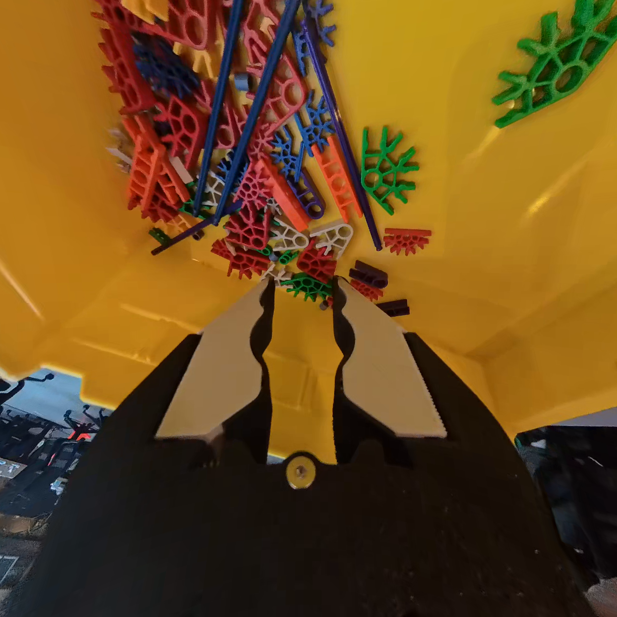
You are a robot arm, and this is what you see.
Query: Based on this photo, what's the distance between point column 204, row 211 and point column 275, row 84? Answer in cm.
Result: Close to 7.5 cm.
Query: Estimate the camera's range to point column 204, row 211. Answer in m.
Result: I'd estimate 0.149 m.
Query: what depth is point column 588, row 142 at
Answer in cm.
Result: Roughly 9.7 cm.
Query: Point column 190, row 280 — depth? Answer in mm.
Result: 174 mm or so.
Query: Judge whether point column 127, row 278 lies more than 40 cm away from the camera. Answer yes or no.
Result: no
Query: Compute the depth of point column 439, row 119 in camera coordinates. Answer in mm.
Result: The camera is 100 mm from point column 439, row 119.
